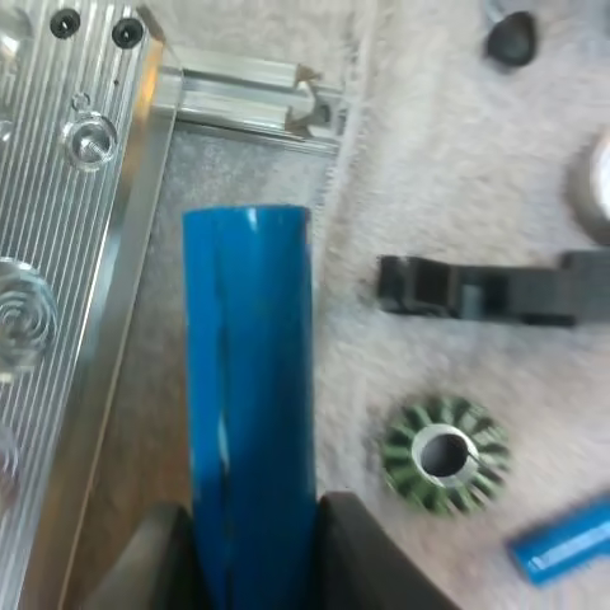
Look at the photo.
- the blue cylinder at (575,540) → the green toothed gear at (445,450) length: 2.7 in
